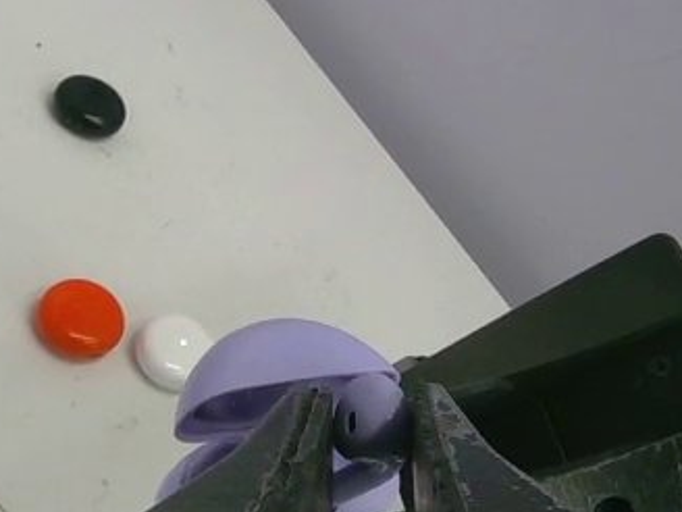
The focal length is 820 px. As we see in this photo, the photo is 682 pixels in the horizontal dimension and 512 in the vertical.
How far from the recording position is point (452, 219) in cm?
78.6

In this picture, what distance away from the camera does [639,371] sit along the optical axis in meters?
0.20

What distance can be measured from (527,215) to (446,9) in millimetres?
204

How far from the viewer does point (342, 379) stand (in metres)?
0.15

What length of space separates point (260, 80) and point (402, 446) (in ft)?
2.05

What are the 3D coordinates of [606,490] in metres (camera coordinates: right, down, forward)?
(0.060, 0.053, 0.179)

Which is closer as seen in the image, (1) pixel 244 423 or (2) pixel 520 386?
(1) pixel 244 423

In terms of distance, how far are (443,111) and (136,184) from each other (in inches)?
13.08

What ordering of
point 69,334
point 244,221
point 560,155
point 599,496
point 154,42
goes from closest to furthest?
point 599,496
point 69,334
point 244,221
point 154,42
point 560,155

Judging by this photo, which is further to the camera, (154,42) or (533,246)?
(533,246)

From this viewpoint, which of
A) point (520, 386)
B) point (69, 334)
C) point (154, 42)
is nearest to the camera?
point (520, 386)

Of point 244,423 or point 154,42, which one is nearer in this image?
point 244,423

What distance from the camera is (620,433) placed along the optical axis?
20.4cm

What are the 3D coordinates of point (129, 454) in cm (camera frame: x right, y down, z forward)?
(-11.7, 11.1, 45.2)

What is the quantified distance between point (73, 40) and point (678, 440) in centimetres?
55.9

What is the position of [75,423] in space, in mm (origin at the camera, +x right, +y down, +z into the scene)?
(-144, 92, 444)

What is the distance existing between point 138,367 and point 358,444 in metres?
0.36

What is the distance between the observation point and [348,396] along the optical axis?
151 millimetres

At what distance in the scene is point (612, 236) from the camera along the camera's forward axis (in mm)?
723

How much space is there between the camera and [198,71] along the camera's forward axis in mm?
692

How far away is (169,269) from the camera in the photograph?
548mm

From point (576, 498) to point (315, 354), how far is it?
0.07 metres

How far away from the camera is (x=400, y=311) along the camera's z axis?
65.8 centimetres
